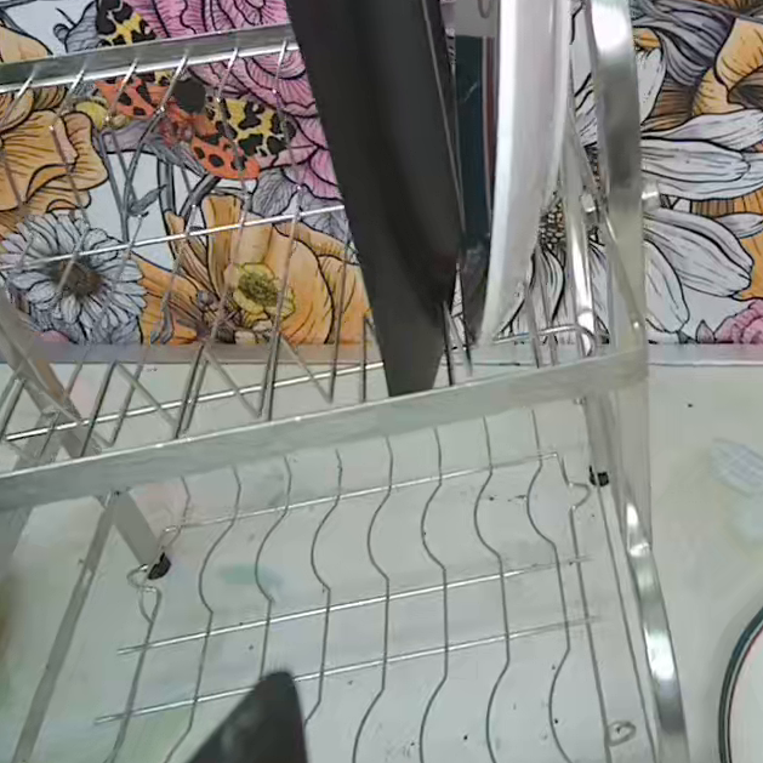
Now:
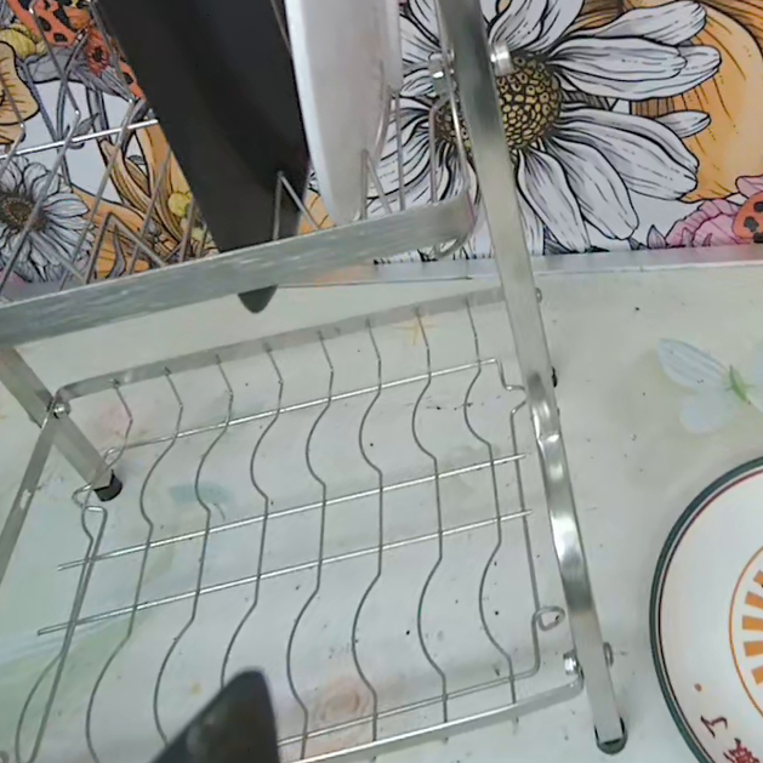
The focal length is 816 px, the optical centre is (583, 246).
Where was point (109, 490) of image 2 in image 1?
[158, 569]
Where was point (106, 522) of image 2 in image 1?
[161, 605]
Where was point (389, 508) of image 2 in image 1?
[455, 606]
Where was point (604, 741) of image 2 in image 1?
out of view
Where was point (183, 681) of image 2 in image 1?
out of view
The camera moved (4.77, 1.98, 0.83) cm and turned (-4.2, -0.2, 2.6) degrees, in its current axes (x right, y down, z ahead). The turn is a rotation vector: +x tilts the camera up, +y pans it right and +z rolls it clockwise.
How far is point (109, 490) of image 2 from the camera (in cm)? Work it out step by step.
Match in image 1: (158, 569)
Lens distortion: small, but non-square pixels can throw off triangulation
Depth by eye ≈ 55.6 cm
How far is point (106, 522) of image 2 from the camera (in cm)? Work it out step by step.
Match in image 1: (161, 605)
Lens distortion: small, but non-square pixels can throw off triangulation
Depth by eye ≈ 54.5 cm
